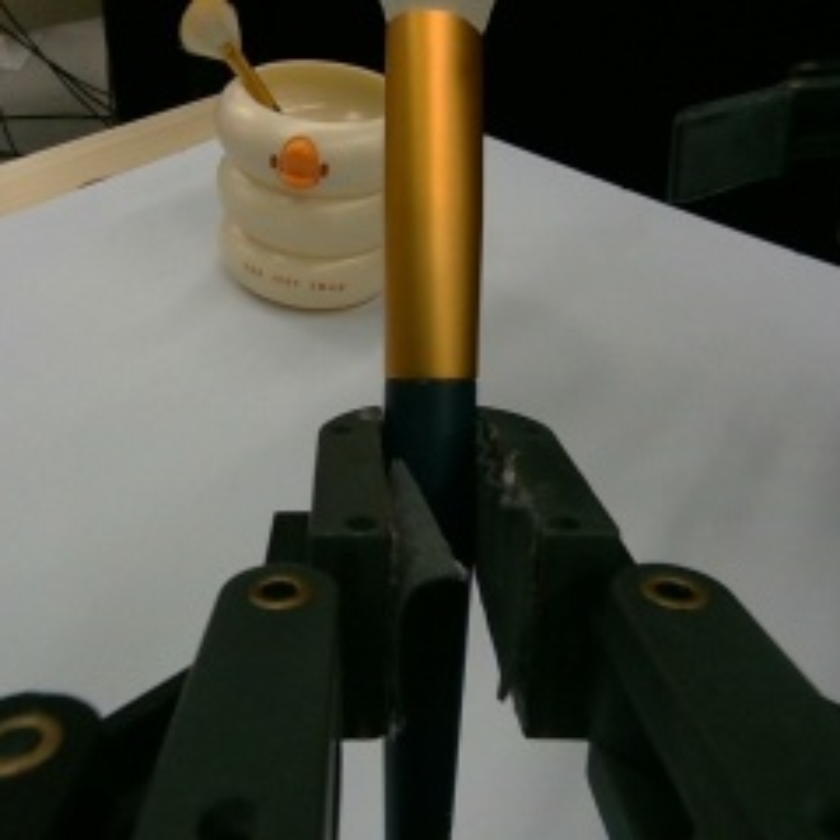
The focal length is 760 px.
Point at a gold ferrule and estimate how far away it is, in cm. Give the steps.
Position in the image: (432, 131)
Edges: (386, 194), (481, 194)
Span in pixels = 481 − 386 = 95 px
True span ≈ 1.1 cm
Distance = focal length × true span ÷ span in pixels = 760 × 1.1 ÷ 95 = 8.8 cm
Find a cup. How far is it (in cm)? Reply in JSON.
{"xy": [302, 148], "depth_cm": 33.5}
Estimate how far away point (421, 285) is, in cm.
8.7
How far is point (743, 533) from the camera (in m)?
0.321
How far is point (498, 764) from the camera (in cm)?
23.9
